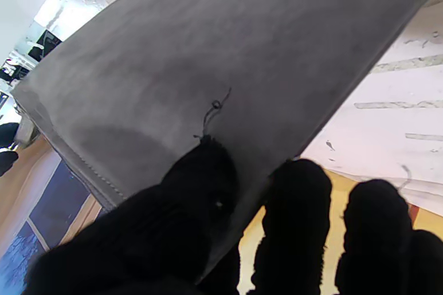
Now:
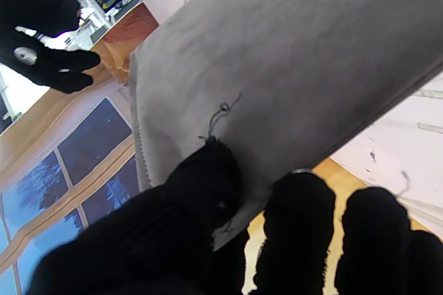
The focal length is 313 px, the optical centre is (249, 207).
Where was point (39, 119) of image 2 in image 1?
[6, 192]
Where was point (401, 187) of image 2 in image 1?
[365, 168]
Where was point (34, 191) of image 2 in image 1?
[16, 266]
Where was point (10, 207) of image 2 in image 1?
out of view
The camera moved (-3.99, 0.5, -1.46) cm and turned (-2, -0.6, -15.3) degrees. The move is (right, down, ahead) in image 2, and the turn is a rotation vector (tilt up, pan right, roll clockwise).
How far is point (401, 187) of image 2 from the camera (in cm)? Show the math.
Match in image 1: (365, 168)
Lens distortion: small
With the camera's turn undone = (365, 168) rotated by (2, 0.6, 15.3) degrees = (377, 190)
Parallax in x = 377 - 401 = -24 px
Pixels from centre = 377 - 249 = 128 px
Depth = (focal length * move right - pixels from centre * move ahead) / parallax = (313 * (-3.99) - 128 * (-1.46)) / (-24) = (-1248.87 - (-186.88)) / (-24) = -1061.99 / (-24) = 44.2 cm
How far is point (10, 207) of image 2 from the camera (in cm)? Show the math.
Match in image 1: out of view, so can't triangulate
Depth: about 85.9 cm
